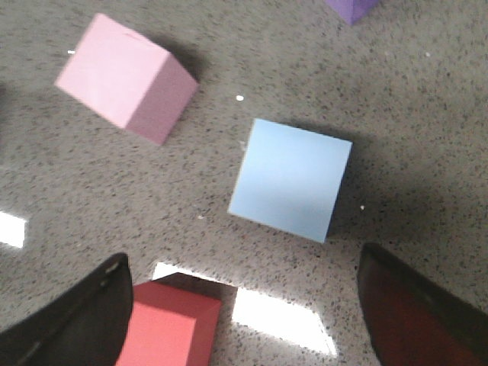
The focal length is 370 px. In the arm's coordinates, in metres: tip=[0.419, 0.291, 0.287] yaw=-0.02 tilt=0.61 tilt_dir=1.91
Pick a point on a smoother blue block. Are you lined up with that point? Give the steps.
Smoother blue block: pixel (292, 169)
Where the gripper would land if lowered vertically: (304, 261)
Offset right in the image: about 0.003 m
Offset up in the image: about 0.054 m
Image right, in the arm's axes = (cos(yaw), sin(yaw)) = (cos(-0.02), sin(-0.02)) = (1.000, -0.020)
Image up, in the arm's axes = (-sin(yaw), cos(yaw)) = (0.020, 1.000)
Move = offset right * image right + offset up * image up = 0.003 * (1.000, -0.020) + 0.054 * (0.020, 1.000) = (0.004, 0.054) m
New position = tip + move = (0.419, 0.291) + (0.004, 0.054) = (0.423, 0.345) m
Length of the move = sqrt(0.004^2 + 0.054^2) = 0.054 m
Lined up (within 0.02 m)? 0.054 >= 0.02, so no
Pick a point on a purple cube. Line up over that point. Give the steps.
Purple cube: pixel (354, 13)
Where the gripper would land if lowered vertically: (304, 261)
Offset right in the image: about 0.048 m
Offset up in the image: about 0.173 m
Image right, in the arm's axes = (cos(yaw), sin(yaw)) = (cos(-0.02), sin(-0.02)) = (1.000, -0.020)
Image up, in the arm's axes = (-sin(yaw), cos(yaw)) = (0.020, 1.000)
Move = offset right * image right + offset up * image up = 0.048 * (1.000, -0.020) + 0.173 * (0.020, 1.000) = (0.051, 0.172) m
New position = tip + move = (0.419, 0.291) + (0.051, 0.172) = (0.470, 0.463) m
Length of the move = sqrt(0.051^2 + 0.172^2) = 0.179 m
Already lined up (within 0.02 m)? 0.179 >= 0.02, so no
